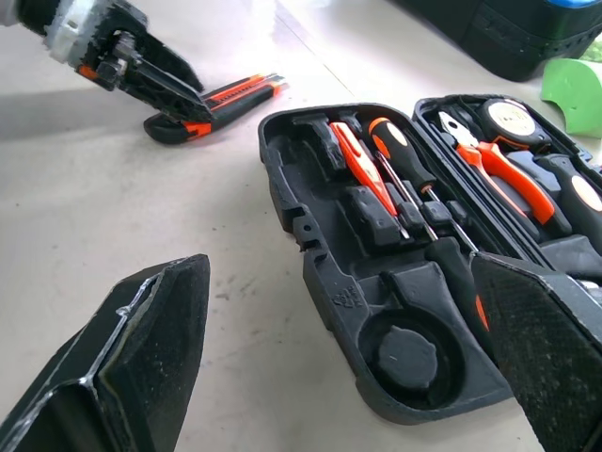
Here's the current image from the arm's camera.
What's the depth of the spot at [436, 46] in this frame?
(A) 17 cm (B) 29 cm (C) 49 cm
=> C
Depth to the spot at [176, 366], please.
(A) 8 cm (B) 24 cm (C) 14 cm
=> A
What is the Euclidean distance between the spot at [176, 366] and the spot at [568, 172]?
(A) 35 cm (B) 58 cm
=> A
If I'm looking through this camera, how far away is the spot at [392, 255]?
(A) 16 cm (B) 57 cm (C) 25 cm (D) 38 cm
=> C
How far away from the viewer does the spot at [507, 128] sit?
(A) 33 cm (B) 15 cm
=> A
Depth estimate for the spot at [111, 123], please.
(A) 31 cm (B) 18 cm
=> A
